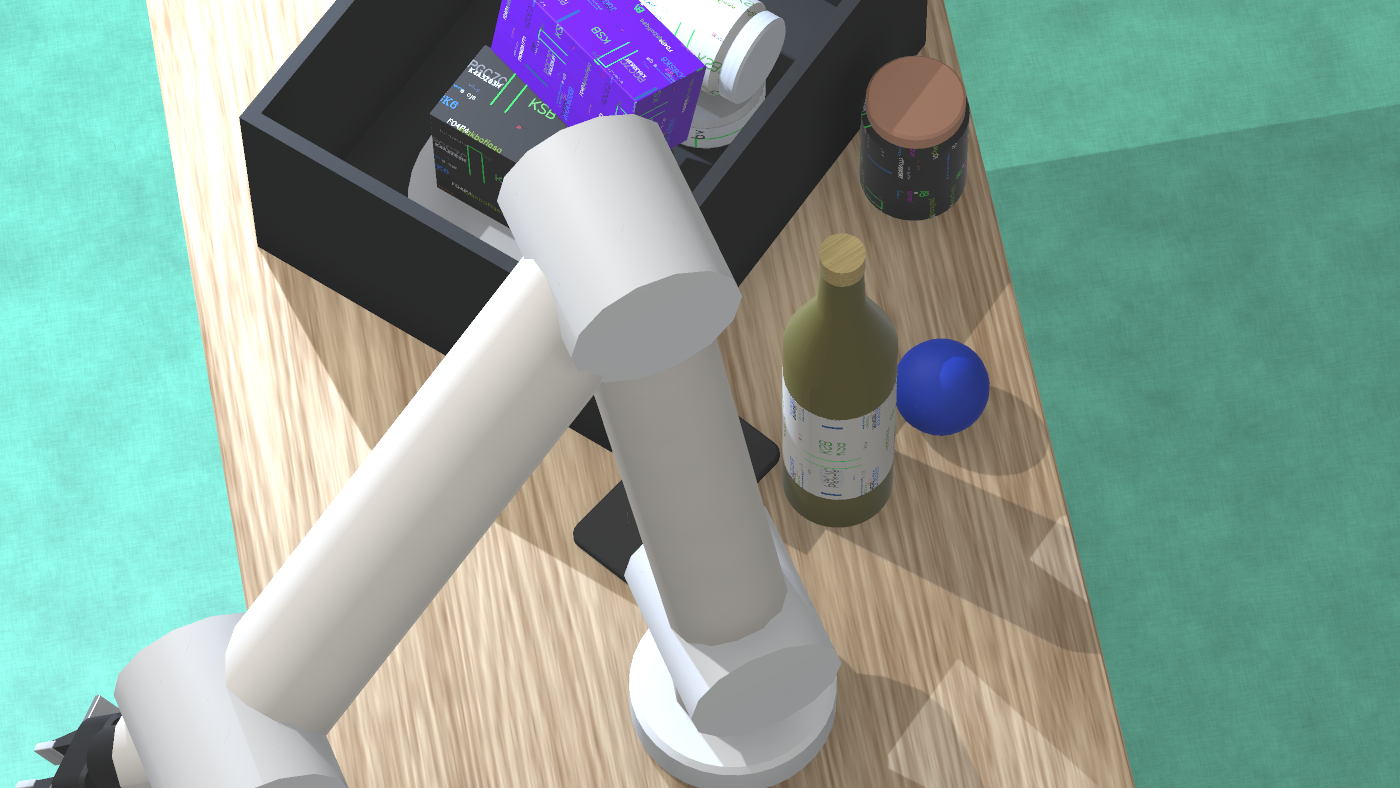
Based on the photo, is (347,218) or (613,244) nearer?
(613,244)

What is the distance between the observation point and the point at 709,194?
402.2cm

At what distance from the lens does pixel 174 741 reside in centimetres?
347.5

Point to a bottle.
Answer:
(839, 395)

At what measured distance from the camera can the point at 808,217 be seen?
4.21 m

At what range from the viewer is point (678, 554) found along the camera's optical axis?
147.13 inches

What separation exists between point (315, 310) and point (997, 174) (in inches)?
41.35

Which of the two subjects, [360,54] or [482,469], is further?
[360,54]

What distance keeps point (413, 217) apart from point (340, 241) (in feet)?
0.38

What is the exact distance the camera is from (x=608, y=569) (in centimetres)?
407.2

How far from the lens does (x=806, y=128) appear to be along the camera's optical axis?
4136 mm

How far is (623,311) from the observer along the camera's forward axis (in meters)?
3.40

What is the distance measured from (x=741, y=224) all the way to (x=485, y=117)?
19.1 cm

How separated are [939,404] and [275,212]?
0.48m

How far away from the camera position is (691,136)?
4.22 m

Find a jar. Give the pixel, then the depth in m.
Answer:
[914, 138], 4.114 m

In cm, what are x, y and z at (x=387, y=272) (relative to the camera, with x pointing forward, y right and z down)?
(410.8, -21.4, -8.3)

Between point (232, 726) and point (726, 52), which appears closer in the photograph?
point (232, 726)

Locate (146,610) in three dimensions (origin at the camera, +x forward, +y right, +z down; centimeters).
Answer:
(488.3, -45.1, 17.6)
